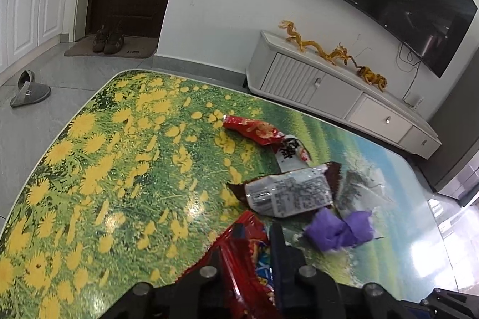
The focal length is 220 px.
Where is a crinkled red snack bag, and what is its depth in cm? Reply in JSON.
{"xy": [261, 132], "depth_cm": 23.2}
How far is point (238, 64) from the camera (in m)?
1.27
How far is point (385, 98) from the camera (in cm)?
120.3
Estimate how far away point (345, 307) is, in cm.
6.4
